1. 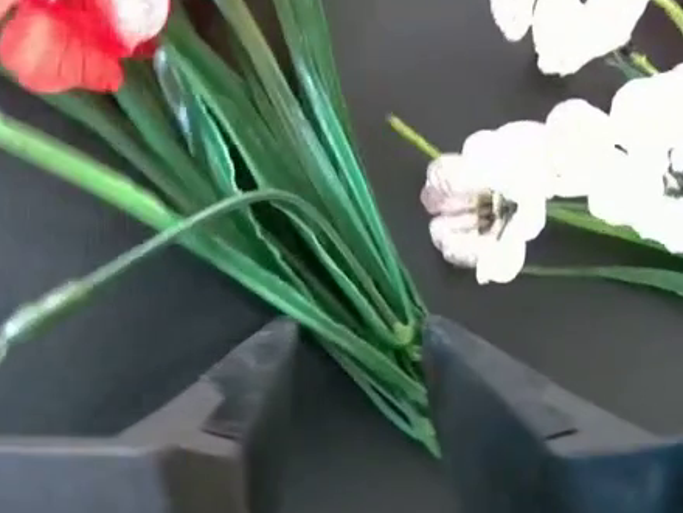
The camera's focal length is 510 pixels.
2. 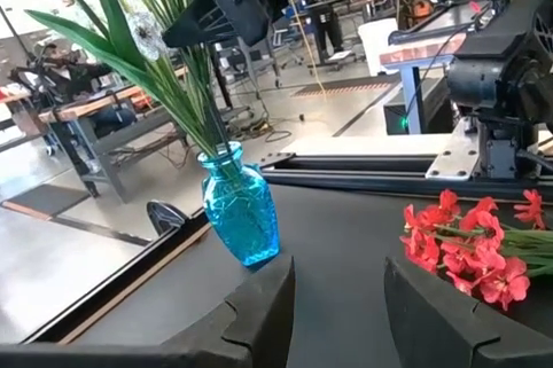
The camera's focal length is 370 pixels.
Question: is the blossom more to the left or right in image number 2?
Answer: left

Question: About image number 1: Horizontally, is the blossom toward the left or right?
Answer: right

